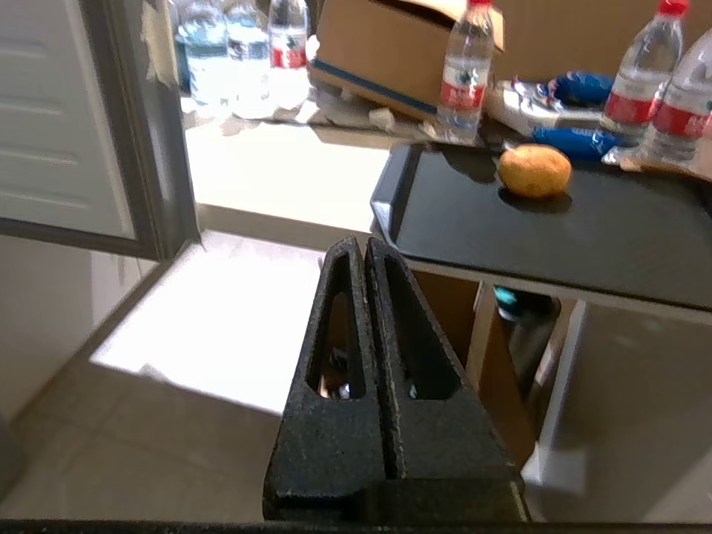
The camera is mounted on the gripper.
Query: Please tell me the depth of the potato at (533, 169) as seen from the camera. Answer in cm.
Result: 58.9
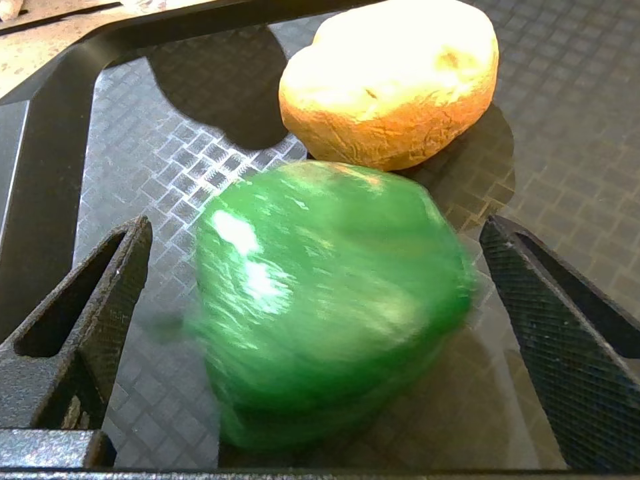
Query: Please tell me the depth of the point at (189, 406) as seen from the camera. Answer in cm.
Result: 15.6
